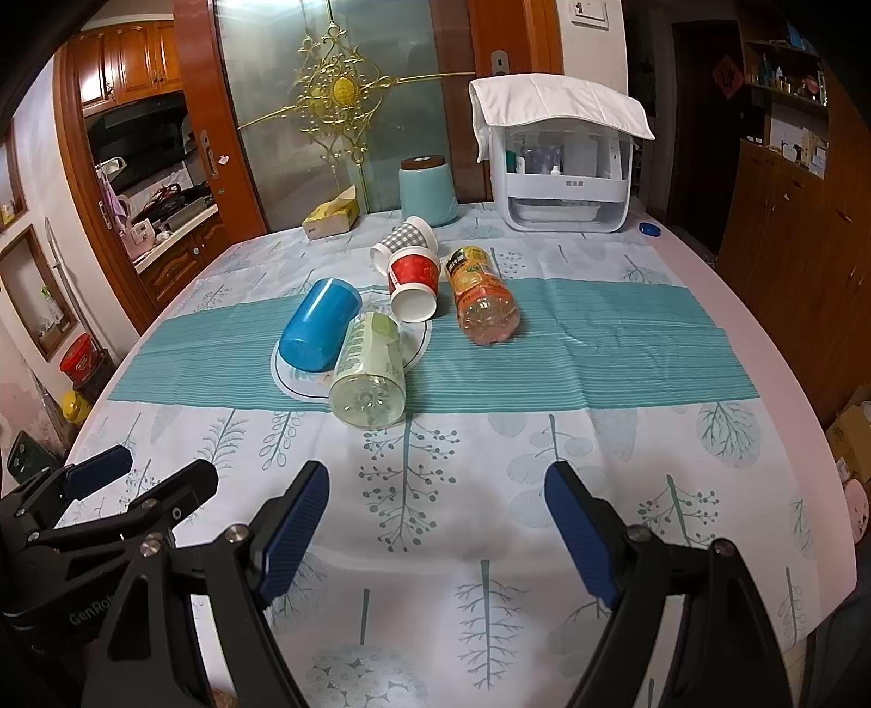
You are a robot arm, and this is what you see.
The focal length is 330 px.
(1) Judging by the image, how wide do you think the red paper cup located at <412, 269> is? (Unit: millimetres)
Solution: 58mm
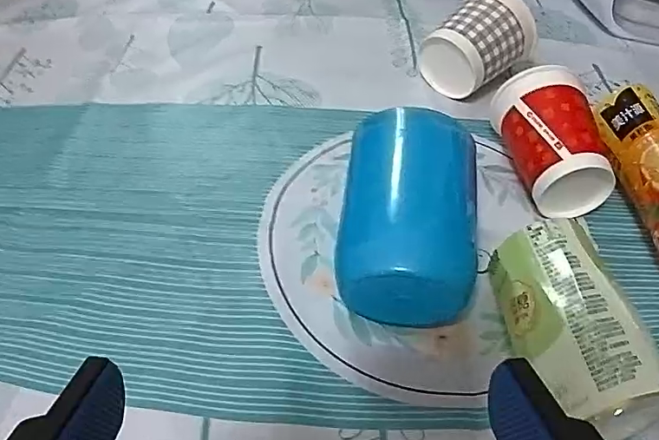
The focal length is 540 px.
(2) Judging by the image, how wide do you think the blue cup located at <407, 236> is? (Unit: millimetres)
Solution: 66mm
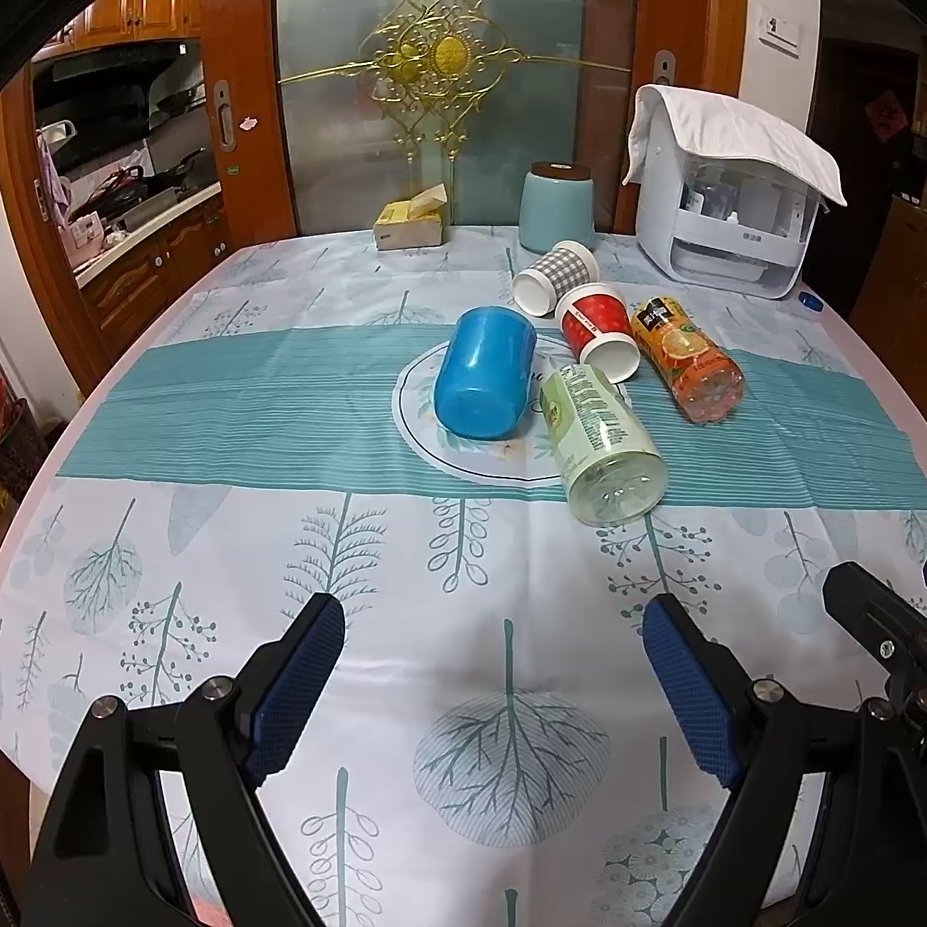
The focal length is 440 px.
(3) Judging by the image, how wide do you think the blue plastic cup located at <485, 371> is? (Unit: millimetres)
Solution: 64mm
